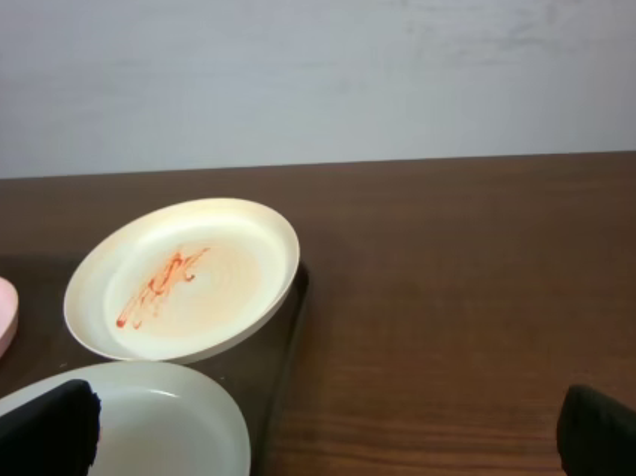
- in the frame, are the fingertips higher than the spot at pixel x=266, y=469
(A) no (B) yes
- (B) yes
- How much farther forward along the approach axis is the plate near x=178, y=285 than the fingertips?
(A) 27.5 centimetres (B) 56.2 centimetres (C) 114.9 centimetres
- (A) 27.5 centimetres
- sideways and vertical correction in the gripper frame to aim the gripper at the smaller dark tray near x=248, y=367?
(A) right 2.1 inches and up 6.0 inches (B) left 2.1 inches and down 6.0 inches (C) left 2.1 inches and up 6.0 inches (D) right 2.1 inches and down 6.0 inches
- (B) left 2.1 inches and down 6.0 inches
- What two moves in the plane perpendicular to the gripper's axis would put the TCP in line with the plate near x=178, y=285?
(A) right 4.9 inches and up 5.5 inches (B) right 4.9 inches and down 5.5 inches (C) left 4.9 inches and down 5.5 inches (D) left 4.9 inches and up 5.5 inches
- (C) left 4.9 inches and down 5.5 inches
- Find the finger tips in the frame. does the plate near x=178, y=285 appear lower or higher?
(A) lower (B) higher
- (B) higher
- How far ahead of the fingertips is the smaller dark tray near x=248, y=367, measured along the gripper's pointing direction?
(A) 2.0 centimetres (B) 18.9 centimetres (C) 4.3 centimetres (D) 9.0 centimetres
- (B) 18.9 centimetres
